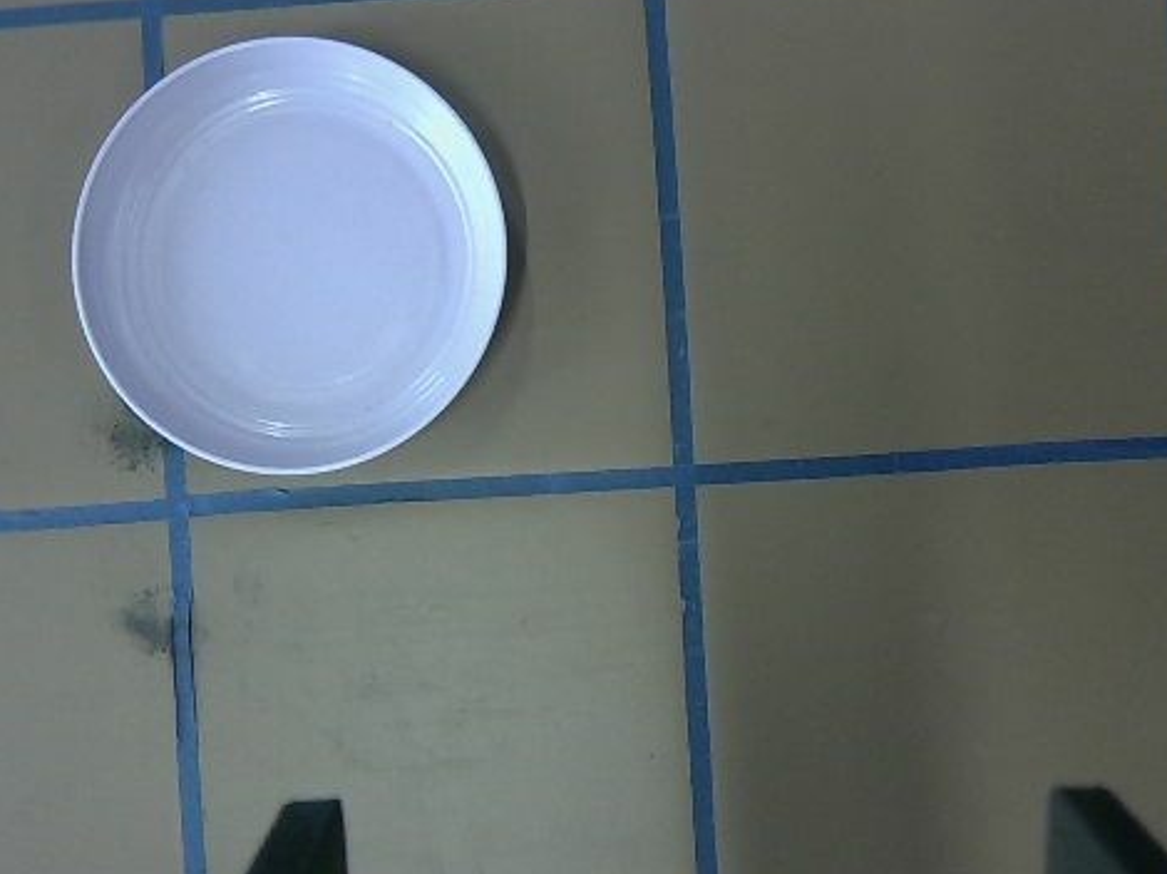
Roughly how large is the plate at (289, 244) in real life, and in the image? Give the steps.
True size ~ 19.9 cm
Edge pixels: (289, 38), (289, 473)
Size in the image = 473 - 38 = 435 px
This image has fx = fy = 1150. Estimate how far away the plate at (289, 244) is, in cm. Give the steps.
Distance from the camera = focal length * true size / size in the image = 1150 * 19.9 / 435 = 52.6 cm
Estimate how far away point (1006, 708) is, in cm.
53.0
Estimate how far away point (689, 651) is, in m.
0.535
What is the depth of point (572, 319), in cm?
54.0
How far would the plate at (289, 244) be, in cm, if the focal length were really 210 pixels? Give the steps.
Distance from the camera = focal length * true size / size in the image = 210 * 19.9 / 435 = 9.6 cm
